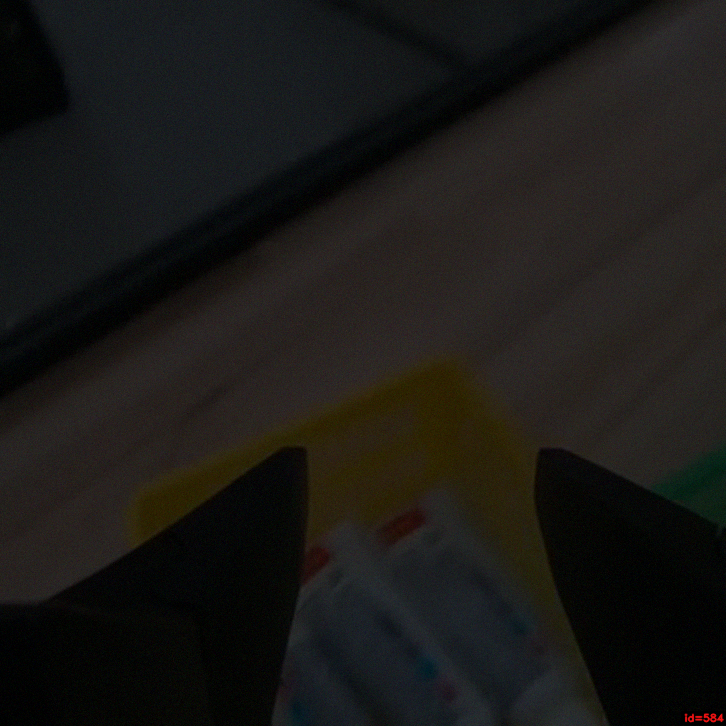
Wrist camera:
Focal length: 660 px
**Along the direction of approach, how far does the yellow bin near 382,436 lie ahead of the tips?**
10.3 cm

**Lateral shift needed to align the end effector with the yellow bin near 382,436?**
left 0.5 cm

